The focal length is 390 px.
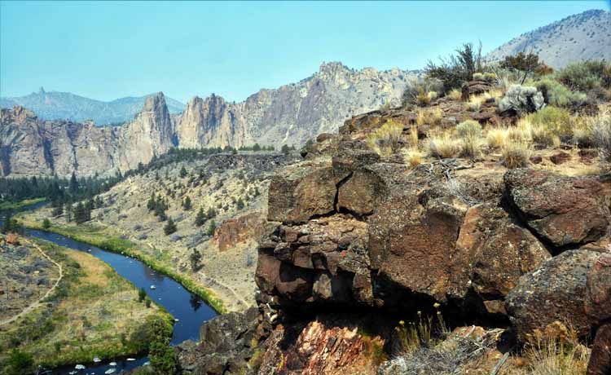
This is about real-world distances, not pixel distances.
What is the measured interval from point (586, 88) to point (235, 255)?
48327 millimetres

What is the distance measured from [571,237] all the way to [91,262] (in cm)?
7086

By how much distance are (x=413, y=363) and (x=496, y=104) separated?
1236cm

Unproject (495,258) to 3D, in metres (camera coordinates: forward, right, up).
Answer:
(5.37, 2.63, -0.97)

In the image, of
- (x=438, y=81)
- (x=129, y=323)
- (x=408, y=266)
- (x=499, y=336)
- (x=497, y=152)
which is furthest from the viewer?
(x=129, y=323)

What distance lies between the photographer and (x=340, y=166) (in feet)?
31.4

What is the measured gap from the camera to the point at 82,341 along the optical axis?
36.5 meters

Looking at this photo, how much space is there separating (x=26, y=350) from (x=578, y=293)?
42860 mm

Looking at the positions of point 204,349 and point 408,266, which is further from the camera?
point 204,349

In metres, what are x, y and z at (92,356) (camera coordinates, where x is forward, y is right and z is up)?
(34.84, -19.12, -15.17)

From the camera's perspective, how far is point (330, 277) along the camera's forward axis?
8539 millimetres

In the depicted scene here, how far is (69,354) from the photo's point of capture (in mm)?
34688

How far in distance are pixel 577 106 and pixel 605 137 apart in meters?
6.14

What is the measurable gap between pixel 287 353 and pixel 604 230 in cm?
724

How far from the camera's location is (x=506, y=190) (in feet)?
19.6

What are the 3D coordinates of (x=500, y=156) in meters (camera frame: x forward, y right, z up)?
(9.23, 4.64, 0.73)

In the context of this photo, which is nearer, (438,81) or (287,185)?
(287,185)

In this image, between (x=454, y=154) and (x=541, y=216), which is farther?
(x=454, y=154)

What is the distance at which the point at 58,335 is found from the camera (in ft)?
123

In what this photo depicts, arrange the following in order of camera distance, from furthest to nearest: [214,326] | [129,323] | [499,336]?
[129,323] > [214,326] > [499,336]

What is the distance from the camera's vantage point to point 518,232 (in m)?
5.37

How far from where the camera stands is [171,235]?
78.3 metres

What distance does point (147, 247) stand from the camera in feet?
244
